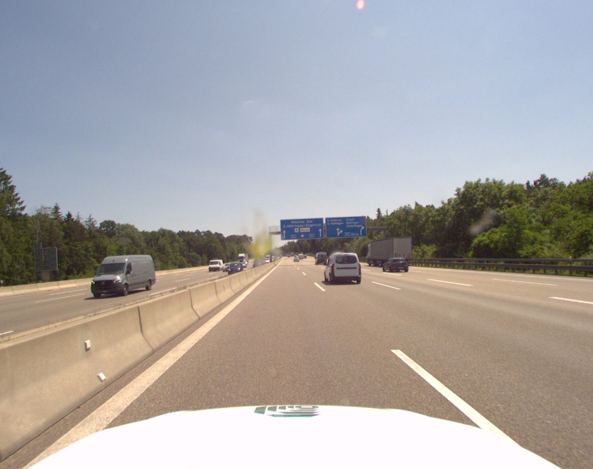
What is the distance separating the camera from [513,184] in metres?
56.5

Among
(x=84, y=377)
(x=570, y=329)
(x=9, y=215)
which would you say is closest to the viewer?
(x=84, y=377)

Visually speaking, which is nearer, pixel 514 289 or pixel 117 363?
pixel 117 363

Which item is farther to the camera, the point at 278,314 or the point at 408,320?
the point at 278,314

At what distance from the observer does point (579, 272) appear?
26.5 meters

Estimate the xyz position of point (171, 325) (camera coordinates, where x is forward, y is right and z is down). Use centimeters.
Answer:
(778, -254, 182)

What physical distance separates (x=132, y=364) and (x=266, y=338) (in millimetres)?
2601

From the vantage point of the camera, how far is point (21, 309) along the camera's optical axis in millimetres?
19094

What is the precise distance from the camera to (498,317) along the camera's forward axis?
9.54 meters

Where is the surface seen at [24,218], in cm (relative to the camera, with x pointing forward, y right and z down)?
(7194, -5108, -289)

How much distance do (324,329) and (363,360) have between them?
2422mm

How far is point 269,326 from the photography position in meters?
8.71

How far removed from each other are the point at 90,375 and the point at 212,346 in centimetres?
255

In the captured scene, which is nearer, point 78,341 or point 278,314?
point 78,341

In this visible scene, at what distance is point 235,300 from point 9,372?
434 inches

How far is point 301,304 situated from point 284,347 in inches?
249

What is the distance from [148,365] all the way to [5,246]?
77447mm

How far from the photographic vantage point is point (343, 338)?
7.31 m

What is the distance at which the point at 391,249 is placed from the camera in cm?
5332

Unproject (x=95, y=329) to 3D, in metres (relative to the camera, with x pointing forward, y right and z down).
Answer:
(4.88, -2.58, 1.20)

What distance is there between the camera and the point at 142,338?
633cm

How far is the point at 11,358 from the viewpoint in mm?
3357

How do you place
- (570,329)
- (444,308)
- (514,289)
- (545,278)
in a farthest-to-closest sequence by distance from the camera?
(545,278) → (514,289) → (444,308) → (570,329)
